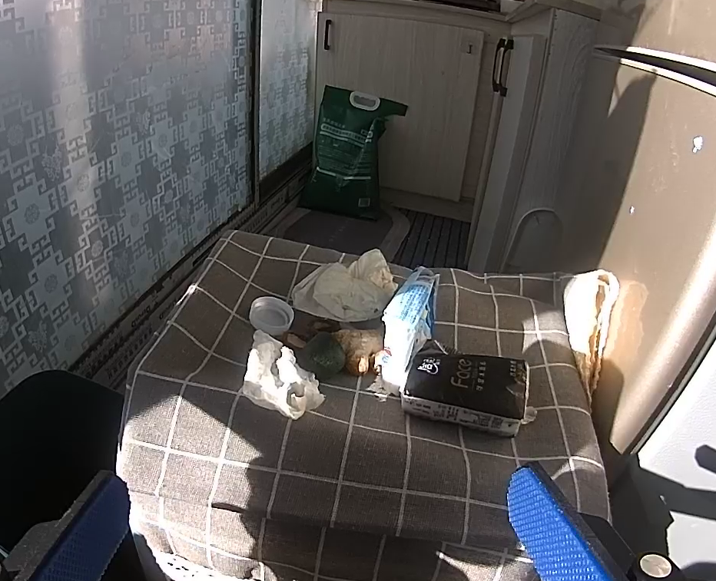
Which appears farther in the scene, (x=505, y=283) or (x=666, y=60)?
(x=505, y=283)

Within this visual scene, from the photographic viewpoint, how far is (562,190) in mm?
574

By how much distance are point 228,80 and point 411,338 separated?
0.940m

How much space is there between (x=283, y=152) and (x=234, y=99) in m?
0.407

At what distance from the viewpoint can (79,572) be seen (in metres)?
0.069

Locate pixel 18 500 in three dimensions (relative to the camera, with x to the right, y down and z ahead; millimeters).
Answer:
(-429, 260, 440)

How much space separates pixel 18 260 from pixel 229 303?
42.5cm

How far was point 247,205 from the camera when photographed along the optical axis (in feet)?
4.115

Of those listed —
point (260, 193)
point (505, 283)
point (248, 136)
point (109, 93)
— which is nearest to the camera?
point (505, 283)

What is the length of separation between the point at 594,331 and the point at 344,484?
213 mm

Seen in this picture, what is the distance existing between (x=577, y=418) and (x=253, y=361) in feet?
0.662

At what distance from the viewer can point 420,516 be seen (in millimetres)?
208

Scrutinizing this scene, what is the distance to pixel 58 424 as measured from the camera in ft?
1.629

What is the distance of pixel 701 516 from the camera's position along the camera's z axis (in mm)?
251

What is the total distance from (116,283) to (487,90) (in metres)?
1.200

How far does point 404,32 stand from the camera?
1324mm

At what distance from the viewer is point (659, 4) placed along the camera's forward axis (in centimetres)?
25.5

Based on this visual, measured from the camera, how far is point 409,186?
160.0cm

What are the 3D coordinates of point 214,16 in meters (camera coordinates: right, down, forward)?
(-0.286, -0.589, 0.844)

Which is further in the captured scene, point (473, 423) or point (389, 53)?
point (389, 53)

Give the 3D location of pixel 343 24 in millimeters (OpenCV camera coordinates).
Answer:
(-31, -860, 1351)

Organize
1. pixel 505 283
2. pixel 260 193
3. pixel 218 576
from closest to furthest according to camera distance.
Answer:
pixel 218 576 → pixel 505 283 → pixel 260 193

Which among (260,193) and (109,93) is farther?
(260,193)
